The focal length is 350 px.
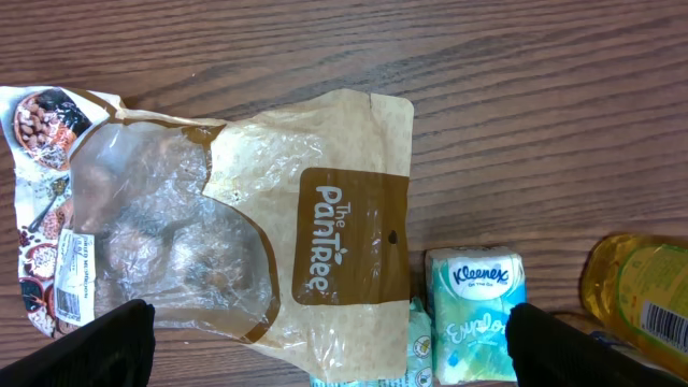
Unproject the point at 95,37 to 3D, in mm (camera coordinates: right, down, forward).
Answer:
(-144, -91, 203)

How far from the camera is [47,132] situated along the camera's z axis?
0.604 feet

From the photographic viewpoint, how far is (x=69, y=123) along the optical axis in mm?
184

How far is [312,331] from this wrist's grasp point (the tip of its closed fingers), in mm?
96

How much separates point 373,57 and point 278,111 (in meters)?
0.069

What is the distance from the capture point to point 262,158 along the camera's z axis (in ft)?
0.564

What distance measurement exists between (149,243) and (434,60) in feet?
0.615

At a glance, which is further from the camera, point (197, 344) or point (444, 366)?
point (197, 344)

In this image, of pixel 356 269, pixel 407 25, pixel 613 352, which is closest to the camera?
pixel 613 352

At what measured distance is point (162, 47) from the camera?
204mm

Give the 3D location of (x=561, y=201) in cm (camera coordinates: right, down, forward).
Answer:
(13.7, 0.6, 21.5)

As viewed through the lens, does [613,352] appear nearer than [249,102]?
Yes

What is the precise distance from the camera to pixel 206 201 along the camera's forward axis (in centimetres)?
17.6

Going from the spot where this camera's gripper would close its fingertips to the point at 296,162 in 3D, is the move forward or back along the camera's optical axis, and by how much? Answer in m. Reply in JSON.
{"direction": "forward", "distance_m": 0.078}

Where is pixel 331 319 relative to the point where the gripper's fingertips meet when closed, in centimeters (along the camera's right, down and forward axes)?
(-0.5, 3.1, 8.5)

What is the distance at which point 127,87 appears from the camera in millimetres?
206

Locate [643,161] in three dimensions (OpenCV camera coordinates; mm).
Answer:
(187, -18, 213)

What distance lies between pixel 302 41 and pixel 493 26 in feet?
0.372

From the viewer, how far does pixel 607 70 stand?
20.7cm

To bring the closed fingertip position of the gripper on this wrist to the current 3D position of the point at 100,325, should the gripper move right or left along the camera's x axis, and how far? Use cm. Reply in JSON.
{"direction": "left", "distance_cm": 5.3}

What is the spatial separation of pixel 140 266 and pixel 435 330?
16.4 cm

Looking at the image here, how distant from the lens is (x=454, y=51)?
0.674 feet

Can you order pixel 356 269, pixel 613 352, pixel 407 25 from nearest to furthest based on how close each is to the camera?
pixel 613 352 → pixel 356 269 → pixel 407 25

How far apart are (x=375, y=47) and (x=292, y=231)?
0.118 m

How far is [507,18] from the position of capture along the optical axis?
0.669 ft

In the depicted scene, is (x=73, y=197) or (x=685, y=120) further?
(x=685, y=120)

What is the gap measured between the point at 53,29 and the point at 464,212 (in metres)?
0.268
